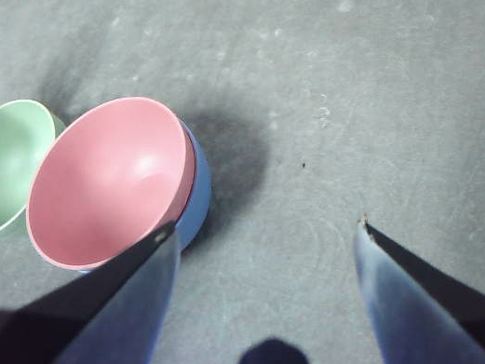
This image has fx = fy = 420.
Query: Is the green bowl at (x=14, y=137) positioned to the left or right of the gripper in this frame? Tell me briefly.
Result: The green bowl at (x=14, y=137)? left.
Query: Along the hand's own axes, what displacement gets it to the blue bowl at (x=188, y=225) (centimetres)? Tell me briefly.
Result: Go 5.9 centimeters left, 9.5 centimeters down and 15.9 centimeters forward.
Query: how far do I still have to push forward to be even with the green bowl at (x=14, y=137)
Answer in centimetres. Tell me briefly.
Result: Approximately 33.0 centimeters.
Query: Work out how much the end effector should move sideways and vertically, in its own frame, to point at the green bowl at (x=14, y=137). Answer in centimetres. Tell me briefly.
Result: Go 28.1 centimeters left and 8.4 centimeters down.
